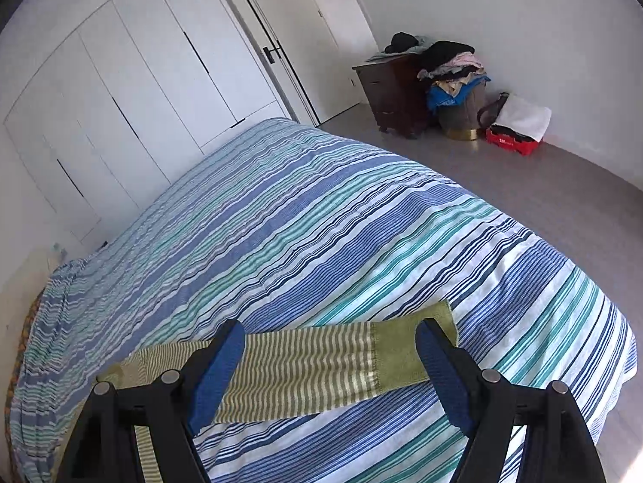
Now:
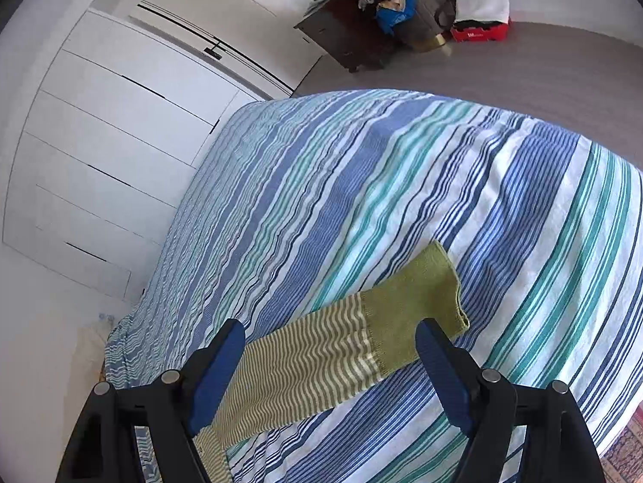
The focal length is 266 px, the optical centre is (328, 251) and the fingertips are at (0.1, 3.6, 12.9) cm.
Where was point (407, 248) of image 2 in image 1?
[420, 299]
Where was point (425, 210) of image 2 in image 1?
[442, 276]
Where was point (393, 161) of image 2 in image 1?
[424, 229]
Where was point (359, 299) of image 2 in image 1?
[369, 327]
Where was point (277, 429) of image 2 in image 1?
[242, 424]
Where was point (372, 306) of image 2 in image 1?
[380, 335]
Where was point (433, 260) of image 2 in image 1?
[441, 313]
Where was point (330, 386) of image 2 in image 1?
[322, 393]
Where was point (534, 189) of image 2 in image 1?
[526, 286]
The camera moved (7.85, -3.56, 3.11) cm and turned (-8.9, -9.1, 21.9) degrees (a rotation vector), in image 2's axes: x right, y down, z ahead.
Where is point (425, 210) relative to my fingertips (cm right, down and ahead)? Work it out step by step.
Match in image 1: (442, 276)
Lens distortion: too large to triangulate
Depth ≈ 22.6 cm
Right of the camera ≈ 8.7 cm
Down from the camera ≈ -3.7 cm
From the fingertips = (right, down, depth) - fingertips = (8.7, -3.7, 22.6) - (0.1, 3.6, 12.9) = (8.6, -7.3, 9.7) cm
If I closed now, would that point be between the fingertips? no
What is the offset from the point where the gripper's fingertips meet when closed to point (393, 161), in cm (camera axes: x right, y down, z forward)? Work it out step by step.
Match in image 1: (424, 229)
Lens distortion: small
Without the rotation = (424, 229) rotated by (8.9, 9.1, -21.9) degrees = (453, 137)
Parallax in x = 453 - 393 = 60 px
Pixels from centre = 453 - 328 = 125 px
Depth = (focal length × move right - pixels from centre × move ahead) / parallax = (266 × 7.85 - 125 × 3.11) / 60 = (2088.1 - 388.75) / 60 = 1699.35 / 60 = 28.3 cm
Right of the camera ≈ 7.4 cm
Down from the camera ≈ -10.3 cm
From the fingertips = (right, down, depth) - fingertips = (7.4, -10.3, 28.3) - (0.1, 3.6, 12.9) = (7.3, -13.9, 15.4) cm
If I closed now, would that point be between the fingertips? no
